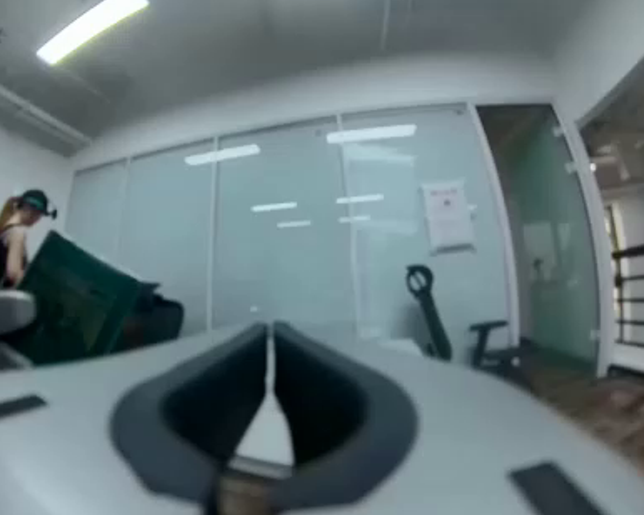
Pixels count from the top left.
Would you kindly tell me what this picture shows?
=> A dark gripper is held over a pale surface in an office-like room with frosted glass panels, a glass door and a person wearing a cap at the left.
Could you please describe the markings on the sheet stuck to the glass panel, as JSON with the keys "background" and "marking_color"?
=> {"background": "white", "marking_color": "red"}
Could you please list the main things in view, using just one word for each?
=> Gripper, table, person, wall, door, paper, lights, floor
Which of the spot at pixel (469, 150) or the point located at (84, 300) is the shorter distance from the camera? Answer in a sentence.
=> Between the spot at pixel (469, 150) and the point located at (84, 300), the lens is nearest to the point located at (84, 300).
